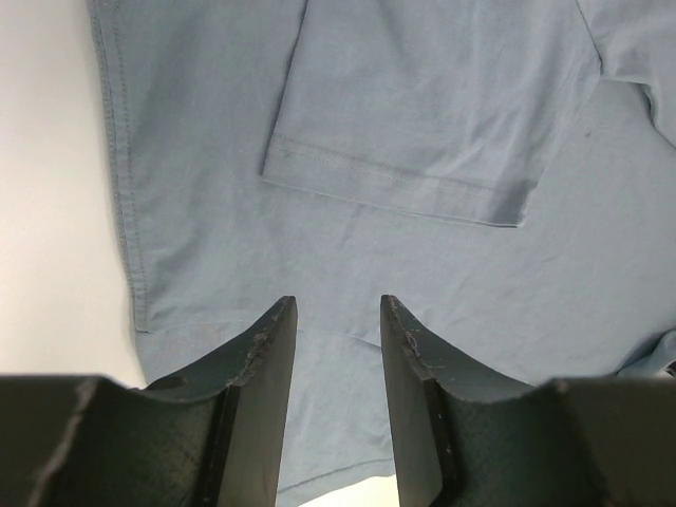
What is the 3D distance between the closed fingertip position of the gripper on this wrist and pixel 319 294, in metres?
0.119

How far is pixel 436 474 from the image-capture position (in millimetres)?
64

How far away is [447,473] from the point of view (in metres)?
0.062

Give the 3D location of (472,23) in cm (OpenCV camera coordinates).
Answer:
(7.5, -13.3, 23.2)

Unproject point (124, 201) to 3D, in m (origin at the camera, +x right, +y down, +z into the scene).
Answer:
(-0.109, -0.027, 0.204)

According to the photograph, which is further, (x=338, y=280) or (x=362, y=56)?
(x=338, y=280)

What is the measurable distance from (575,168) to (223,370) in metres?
0.316

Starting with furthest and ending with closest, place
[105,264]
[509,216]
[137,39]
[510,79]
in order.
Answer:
1. [509,216]
2. [510,79]
3. [105,264]
4. [137,39]

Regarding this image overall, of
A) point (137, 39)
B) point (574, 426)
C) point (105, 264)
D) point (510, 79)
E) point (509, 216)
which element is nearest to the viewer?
point (574, 426)

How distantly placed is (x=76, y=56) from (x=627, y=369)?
563 mm

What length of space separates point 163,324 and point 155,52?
5.72 inches

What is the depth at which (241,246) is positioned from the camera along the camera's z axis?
236 millimetres

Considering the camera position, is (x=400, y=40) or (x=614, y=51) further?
(x=614, y=51)

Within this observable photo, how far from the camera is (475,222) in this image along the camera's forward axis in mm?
291

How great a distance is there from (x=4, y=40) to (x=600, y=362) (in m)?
0.532

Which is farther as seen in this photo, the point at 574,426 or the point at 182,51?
the point at 182,51

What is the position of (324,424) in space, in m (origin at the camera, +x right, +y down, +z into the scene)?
(-0.013, 0.131, 0.315)

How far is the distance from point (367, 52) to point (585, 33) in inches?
6.16

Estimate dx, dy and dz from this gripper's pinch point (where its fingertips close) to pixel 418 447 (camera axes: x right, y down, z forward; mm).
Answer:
(17, 19, -72)

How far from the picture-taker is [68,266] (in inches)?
8.16

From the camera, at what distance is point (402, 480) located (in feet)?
0.321

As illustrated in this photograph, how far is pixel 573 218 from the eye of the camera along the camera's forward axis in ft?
1.078

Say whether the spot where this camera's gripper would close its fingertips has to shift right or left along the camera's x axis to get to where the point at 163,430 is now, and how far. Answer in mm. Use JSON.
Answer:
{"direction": "left", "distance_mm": 18}

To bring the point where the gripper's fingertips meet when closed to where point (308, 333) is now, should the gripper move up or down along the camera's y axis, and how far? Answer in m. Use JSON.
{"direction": "down", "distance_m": 0.035}

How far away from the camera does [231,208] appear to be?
226 millimetres

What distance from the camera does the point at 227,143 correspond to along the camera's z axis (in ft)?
0.695

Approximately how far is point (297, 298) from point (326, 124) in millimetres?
109
